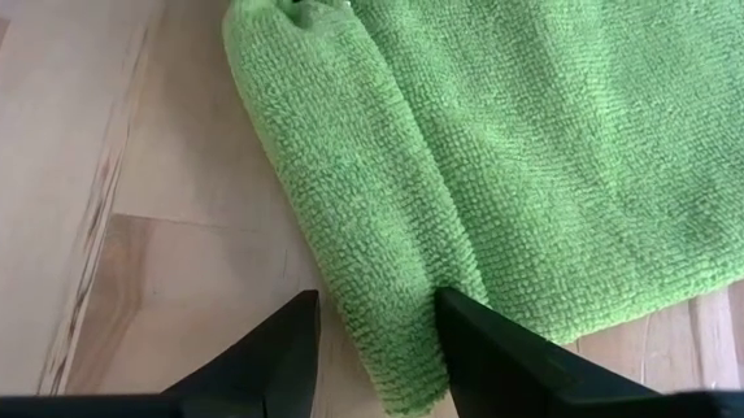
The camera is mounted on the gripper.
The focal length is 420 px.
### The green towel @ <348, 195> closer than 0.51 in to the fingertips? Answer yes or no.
No

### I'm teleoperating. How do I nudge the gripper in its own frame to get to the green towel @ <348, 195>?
Left by 0.3 in; up by 1.0 in; forward by 0.5 in

